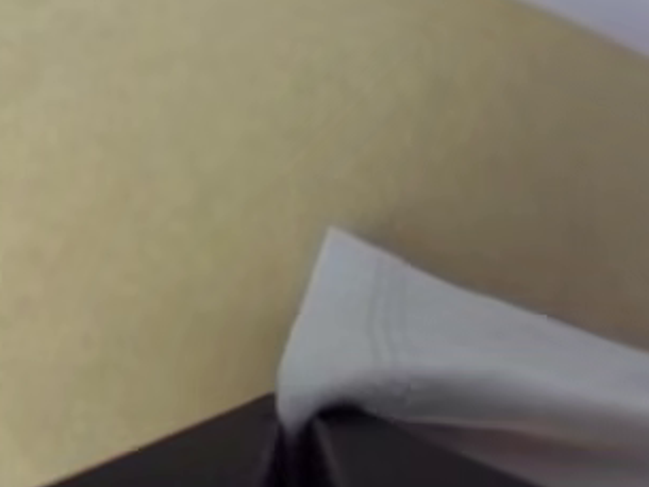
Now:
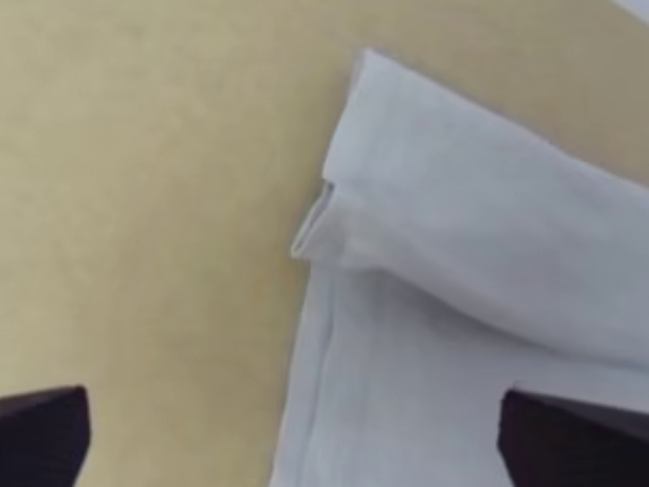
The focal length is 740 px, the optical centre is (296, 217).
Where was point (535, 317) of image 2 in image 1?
out of view
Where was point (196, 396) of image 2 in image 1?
out of view
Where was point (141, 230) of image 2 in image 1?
out of view
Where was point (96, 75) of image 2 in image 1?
out of view
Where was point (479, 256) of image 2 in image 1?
out of view
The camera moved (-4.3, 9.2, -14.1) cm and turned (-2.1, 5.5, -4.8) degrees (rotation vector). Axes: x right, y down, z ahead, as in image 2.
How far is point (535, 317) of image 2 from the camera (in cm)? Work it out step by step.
In image 1: out of view, so can't triangulate
Depth by eye ≈ 30.4 cm
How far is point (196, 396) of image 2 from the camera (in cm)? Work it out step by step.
In image 1: out of view, so can't triangulate
Depth by eye ≈ 24.0 cm
